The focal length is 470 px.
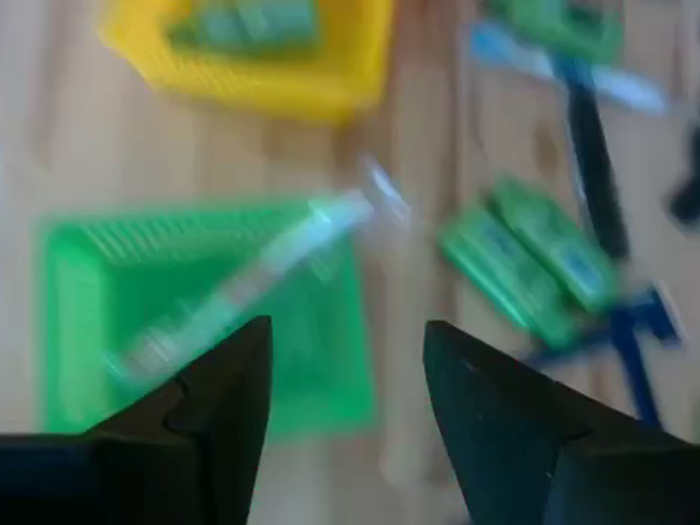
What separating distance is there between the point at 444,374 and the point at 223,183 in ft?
0.747

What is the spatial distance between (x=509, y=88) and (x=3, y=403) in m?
0.369

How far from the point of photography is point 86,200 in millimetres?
270

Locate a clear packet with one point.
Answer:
(242, 277)

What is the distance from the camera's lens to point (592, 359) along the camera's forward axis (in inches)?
11.99

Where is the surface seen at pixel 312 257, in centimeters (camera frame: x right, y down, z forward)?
(-1.9, -0.3, 24.0)

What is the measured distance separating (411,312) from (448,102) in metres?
0.146

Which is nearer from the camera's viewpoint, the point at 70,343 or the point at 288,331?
the point at 70,343

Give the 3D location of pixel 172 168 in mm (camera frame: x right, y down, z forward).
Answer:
(-110, -58, 284)

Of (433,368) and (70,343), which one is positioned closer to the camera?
(433,368)

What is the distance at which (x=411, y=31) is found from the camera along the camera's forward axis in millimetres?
332

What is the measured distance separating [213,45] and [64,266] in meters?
0.156

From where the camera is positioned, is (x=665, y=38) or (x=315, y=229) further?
(x=665, y=38)

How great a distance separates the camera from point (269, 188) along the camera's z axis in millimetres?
292

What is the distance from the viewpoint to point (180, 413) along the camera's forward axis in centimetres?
6.2

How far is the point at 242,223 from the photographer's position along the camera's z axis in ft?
0.769

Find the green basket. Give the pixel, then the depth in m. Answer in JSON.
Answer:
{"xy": [82, 312], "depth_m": 0.216}

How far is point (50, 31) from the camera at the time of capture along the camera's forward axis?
287 mm

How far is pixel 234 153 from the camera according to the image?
0.961ft
